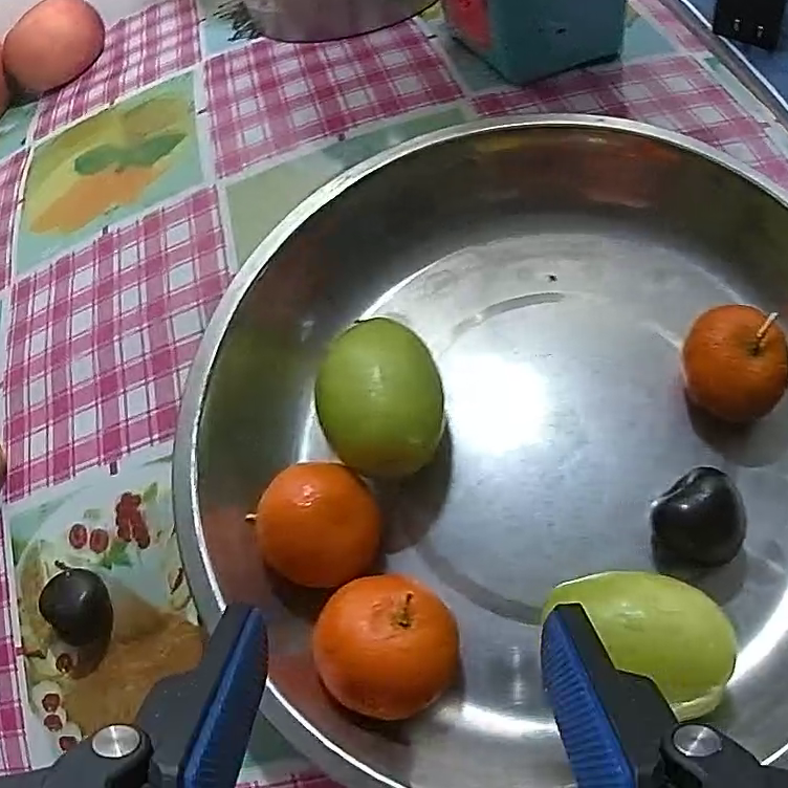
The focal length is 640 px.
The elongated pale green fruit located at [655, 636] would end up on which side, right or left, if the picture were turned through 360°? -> right
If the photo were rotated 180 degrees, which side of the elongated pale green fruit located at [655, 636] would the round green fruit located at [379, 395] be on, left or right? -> right
